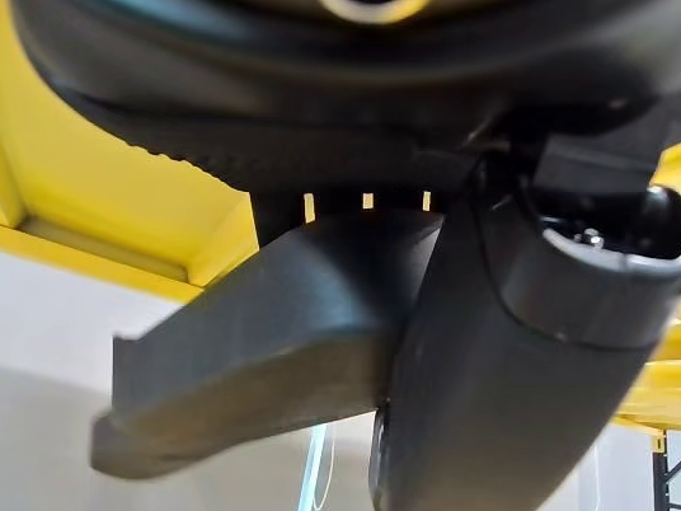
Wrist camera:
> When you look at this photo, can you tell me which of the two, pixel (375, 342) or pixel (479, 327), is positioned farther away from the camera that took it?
pixel (375, 342)
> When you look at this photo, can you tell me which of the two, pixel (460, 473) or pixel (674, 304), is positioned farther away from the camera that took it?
pixel (460, 473)
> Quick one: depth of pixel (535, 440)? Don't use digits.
three inches
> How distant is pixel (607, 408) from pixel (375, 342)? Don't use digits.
two inches
